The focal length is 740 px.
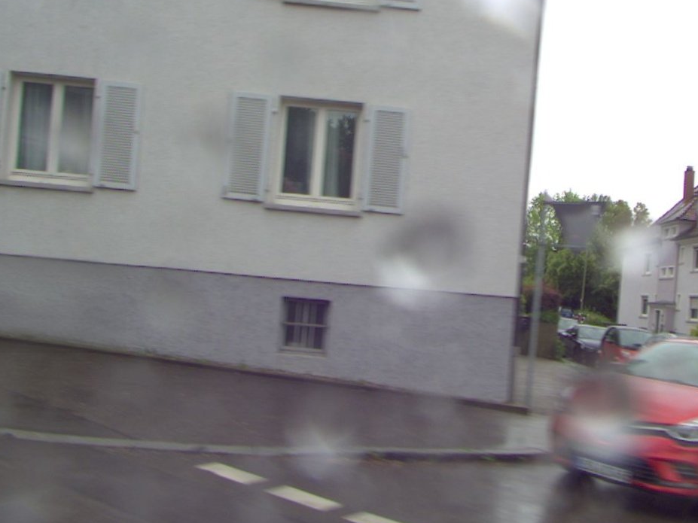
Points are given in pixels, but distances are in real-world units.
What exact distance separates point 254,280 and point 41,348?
9.36 ft

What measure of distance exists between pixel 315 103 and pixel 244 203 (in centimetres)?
168

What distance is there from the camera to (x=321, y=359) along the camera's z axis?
1037cm

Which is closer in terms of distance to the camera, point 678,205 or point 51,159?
point 51,159

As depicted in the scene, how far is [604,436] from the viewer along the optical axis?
5961 millimetres

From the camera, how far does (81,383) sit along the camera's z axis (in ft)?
27.0

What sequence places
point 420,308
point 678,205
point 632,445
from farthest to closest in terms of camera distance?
point 678,205
point 420,308
point 632,445

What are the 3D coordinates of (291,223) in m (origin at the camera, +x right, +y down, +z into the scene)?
(-0.78, -0.51, 10.45)

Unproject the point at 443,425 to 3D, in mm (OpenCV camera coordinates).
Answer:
(1311, 2194, 10160)

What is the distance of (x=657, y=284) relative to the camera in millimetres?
45662

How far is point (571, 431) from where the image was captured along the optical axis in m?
6.26

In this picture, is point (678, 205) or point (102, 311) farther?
point (678, 205)

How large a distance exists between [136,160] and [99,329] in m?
2.32

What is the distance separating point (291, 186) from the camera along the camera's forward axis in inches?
422

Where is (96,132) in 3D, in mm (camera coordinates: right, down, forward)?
(-3420, -1691, 10629)

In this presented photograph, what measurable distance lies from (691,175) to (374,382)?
151 ft

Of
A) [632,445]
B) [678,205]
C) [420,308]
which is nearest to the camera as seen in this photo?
[632,445]

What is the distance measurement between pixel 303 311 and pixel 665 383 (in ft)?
17.7

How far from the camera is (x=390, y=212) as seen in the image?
10.3m

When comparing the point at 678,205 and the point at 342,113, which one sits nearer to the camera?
the point at 342,113

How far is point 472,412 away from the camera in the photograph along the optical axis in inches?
382

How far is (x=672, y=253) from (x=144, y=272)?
39.8 m

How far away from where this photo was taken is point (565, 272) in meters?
69.8
